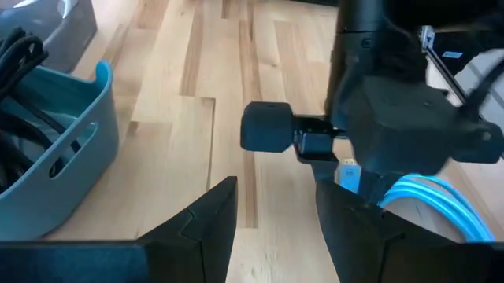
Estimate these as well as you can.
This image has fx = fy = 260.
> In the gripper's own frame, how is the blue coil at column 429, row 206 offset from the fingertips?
right by 17.9cm, down by 10.1cm, forward by 13.8cm
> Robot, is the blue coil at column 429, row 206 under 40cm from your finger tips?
yes
